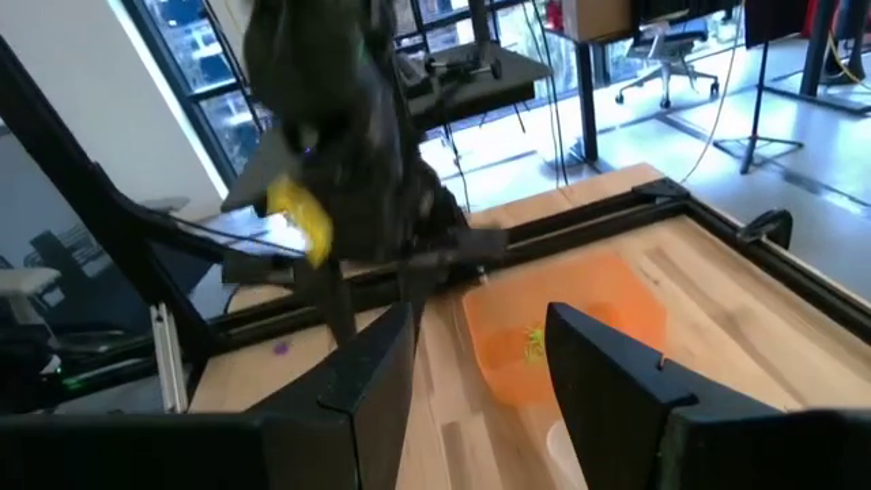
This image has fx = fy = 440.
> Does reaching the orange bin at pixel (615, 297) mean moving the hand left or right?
right
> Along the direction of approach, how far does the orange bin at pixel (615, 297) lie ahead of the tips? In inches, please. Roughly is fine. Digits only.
14
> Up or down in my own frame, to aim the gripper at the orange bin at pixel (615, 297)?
down
